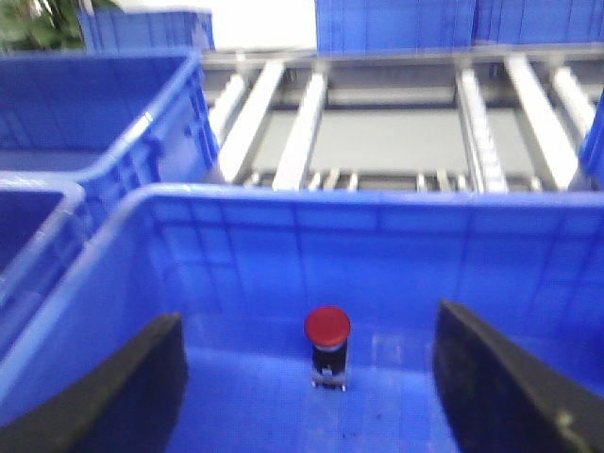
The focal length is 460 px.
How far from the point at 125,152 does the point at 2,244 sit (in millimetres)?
158

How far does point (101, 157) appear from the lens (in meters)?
0.745

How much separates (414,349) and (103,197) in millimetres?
320

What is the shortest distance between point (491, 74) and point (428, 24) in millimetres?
319

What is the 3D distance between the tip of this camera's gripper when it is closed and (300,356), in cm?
33.2

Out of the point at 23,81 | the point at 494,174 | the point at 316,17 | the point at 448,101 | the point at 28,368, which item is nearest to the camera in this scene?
the point at 28,368

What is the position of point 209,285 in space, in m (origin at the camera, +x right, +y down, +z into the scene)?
(-0.093, 0.066, 0.447)

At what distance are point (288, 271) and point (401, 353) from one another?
13.0 centimetres

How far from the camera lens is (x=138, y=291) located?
0.386 m

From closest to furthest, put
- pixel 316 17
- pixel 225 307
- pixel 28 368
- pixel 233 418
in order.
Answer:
1. pixel 28 368
2. pixel 233 418
3. pixel 225 307
4. pixel 316 17

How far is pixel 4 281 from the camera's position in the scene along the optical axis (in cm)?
32.3

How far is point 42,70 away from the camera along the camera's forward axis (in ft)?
2.245

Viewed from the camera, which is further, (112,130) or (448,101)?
(448,101)

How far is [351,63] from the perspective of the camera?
35.61 inches

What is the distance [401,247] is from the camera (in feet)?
1.240

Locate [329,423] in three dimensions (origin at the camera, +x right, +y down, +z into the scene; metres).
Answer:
(0.020, 0.172, 0.387)

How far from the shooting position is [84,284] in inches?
12.61

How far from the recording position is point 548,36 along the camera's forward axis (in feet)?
4.319

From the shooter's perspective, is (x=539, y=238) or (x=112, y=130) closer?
(x=539, y=238)

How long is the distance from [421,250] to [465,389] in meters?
0.285

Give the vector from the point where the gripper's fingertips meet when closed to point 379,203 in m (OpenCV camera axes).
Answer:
(0.056, -0.042, 0.236)

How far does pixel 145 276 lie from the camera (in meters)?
0.397

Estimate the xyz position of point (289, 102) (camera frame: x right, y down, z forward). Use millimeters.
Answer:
(-34, -237, 957)

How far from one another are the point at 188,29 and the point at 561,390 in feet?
5.771

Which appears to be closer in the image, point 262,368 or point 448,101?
point 262,368

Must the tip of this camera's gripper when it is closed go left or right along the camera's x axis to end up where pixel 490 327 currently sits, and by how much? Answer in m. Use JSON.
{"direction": "right", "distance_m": 0.038}

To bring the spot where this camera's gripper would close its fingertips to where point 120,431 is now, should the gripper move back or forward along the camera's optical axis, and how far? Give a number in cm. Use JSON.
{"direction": "back", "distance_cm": 3.6}
